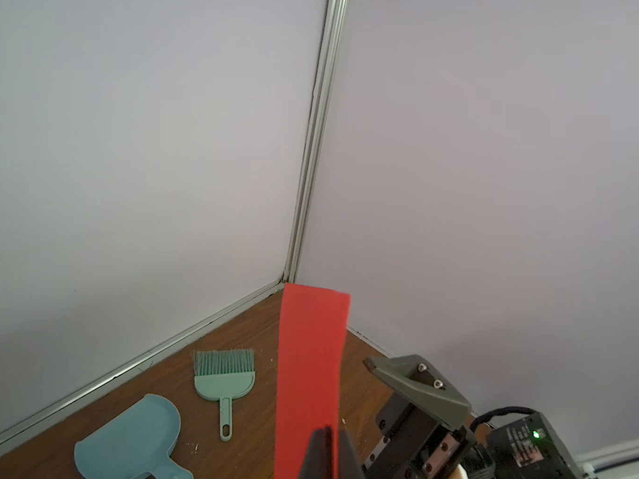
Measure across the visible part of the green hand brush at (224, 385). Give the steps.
Real span ≈ 16.9 cm
Edge pixels: (223, 351), (228, 440)
Span in the image = √((228 - 223)² + (440 - 351)²) = 89 px
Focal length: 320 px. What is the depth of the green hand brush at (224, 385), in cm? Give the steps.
Distance from the camera = focal length · real span / span in the image = 320 · 16.9 / 89 = 60.8 cm
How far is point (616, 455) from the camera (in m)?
0.281
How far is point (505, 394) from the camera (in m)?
0.696
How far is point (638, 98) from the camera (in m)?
0.456
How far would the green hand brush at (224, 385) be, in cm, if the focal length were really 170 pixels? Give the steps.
Distance from the camera = focal length · real span / span in the image = 170 · 16.9 / 89 = 32.3 cm
